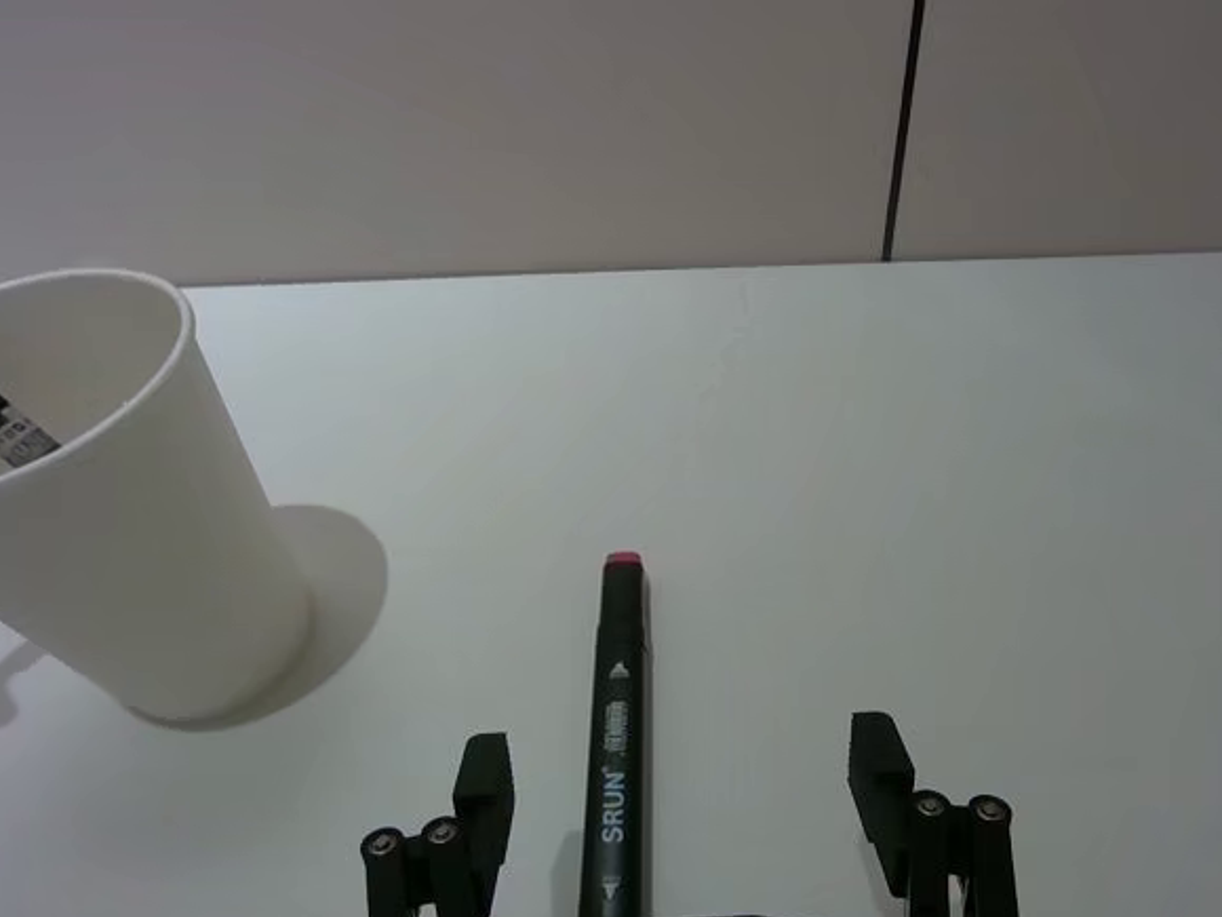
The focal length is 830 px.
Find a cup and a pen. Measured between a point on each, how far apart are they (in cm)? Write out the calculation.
Cup: pixel (144, 568), depth ≈ 20.5 cm
Pen: pixel (612, 842), depth ≈ 20.5 cm
Difference in the image plane ≈ 13.5 cm
Depth difference = 20.5 - 20.5 = 0.0 cm
Straight-line distance = √(difference in the image plane² + depth difference²) = √(13.5² + 0.0²) = 13.5 cm
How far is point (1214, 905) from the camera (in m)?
0.205
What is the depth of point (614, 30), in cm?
33.4
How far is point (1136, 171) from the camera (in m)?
0.368
